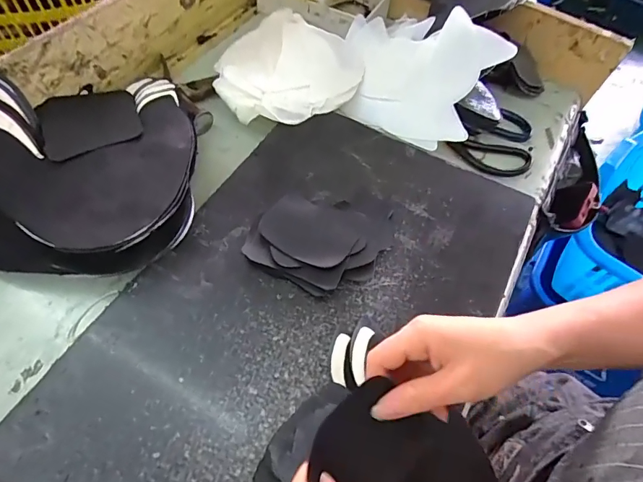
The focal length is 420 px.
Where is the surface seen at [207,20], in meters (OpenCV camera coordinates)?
(-0.167, -0.324, 0.621)

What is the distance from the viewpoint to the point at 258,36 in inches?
23.71

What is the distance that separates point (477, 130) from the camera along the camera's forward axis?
0.526 meters

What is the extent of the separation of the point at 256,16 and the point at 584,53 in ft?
1.587

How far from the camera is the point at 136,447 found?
1.006 feet

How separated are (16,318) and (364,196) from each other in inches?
13.66

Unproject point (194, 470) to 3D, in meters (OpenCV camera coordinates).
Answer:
(-0.090, 0.164, 0.302)

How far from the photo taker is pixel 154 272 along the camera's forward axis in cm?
38.2

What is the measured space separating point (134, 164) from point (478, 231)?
1.136 feet

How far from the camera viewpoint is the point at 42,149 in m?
0.413

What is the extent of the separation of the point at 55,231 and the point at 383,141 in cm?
34.2

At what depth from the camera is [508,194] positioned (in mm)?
468

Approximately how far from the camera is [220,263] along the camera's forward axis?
1.284ft

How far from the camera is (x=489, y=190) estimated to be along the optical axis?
1.532 feet

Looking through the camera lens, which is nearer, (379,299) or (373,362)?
(373,362)

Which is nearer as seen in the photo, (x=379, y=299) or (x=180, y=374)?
(x=180, y=374)

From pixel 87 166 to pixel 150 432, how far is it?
0.821ft

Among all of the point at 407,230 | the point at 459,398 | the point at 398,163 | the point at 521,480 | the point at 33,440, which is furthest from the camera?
the point at 398,163

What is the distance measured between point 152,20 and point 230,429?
1.599 feet

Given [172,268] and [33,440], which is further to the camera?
[172,268]

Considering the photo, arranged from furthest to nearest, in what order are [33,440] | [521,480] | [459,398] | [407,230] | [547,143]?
[547,143] → [407,230] → [521,480] → [33,440] → [459,398]

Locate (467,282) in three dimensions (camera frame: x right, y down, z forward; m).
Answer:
(0.139, 0.040, 0.403)

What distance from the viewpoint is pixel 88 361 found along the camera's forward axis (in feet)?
1.101
